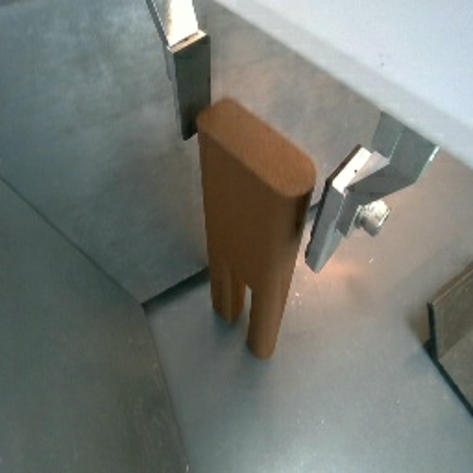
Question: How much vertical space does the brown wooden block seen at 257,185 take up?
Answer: 6.0 in.

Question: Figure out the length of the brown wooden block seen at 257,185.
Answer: 5.8 in.

